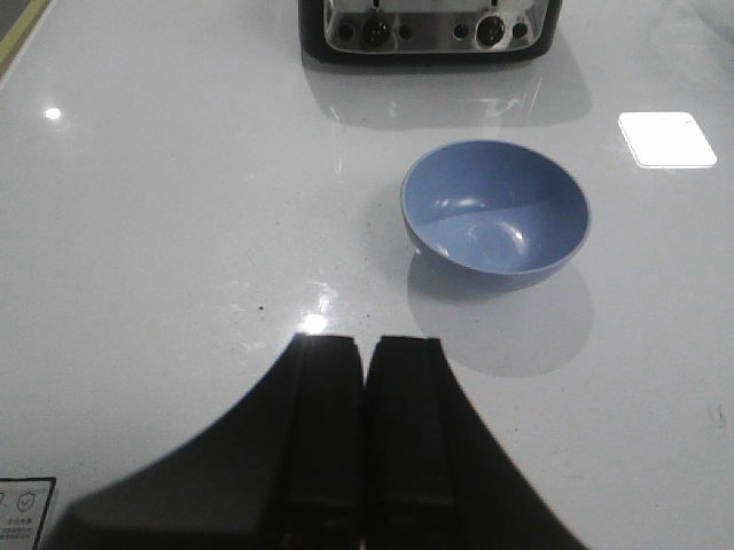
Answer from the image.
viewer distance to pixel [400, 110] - 56.0 cm.
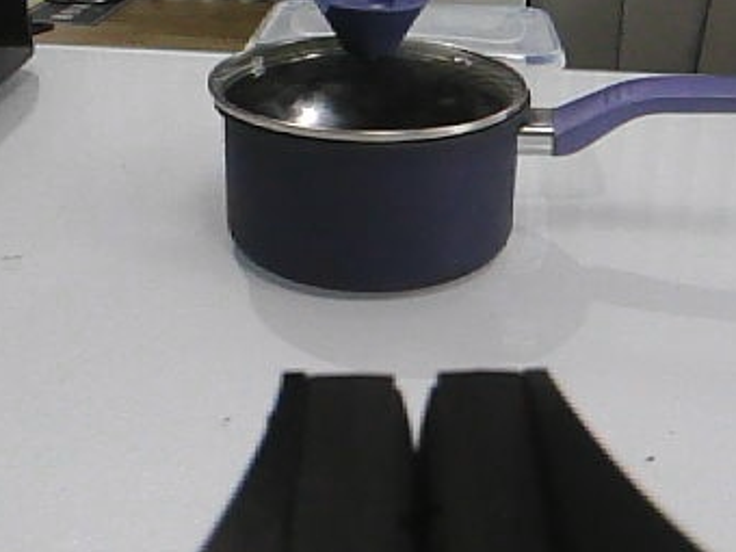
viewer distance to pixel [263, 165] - 52.0 cm.
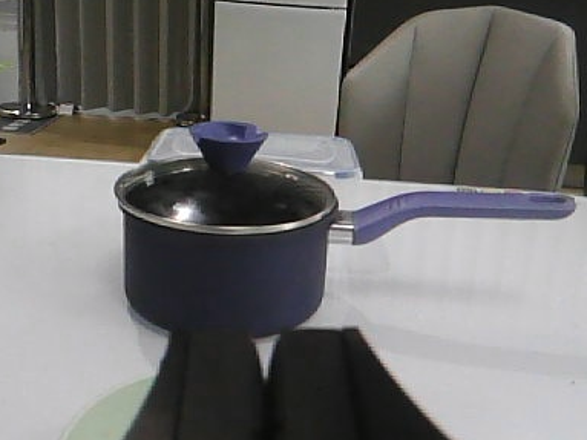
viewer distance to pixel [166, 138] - 76.4 cm.
